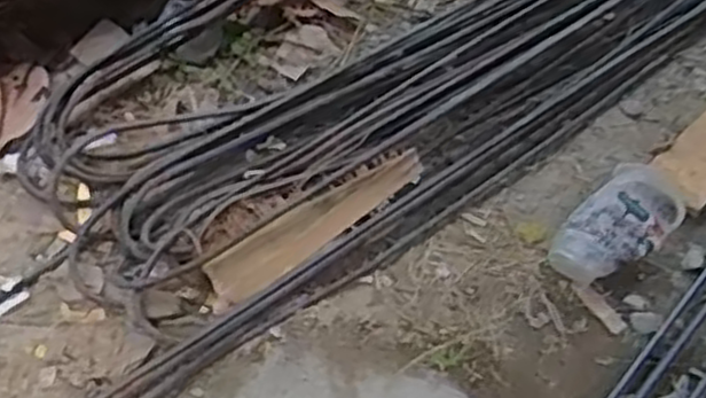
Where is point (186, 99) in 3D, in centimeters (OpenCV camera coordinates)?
(-21.0, -12.6, 113.1)

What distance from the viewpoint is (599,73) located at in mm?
1224

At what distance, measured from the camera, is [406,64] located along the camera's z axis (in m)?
1.173

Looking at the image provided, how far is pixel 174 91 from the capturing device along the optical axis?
1.145 m

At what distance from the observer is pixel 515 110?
117.7 centimetres

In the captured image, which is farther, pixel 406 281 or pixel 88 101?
pixel 88 101

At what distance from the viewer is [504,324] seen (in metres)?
0.943

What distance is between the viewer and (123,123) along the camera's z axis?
108.3cm

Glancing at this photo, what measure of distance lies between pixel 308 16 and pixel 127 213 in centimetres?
43.9

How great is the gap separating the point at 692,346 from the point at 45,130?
2.504ft

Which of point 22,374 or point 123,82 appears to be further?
point 123,82

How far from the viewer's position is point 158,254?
942mm

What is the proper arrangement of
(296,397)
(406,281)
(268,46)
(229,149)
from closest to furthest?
1. (296,397)
2. (406,281)
3. (229,149)
4. (268,46)

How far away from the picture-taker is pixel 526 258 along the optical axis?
1013 millimetres

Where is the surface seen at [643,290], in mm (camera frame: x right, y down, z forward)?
(326, 103, 995)

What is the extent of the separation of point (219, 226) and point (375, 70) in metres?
0.342

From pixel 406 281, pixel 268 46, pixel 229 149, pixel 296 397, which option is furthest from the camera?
pixel 268 46

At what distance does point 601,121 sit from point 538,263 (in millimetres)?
277

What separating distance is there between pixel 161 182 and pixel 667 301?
58.9cm

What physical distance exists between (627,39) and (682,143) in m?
0.206

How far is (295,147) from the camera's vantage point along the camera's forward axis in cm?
108.4

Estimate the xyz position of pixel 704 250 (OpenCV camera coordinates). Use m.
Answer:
(0.413, 0.061, 1.040)

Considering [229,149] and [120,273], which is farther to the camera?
[229,149]
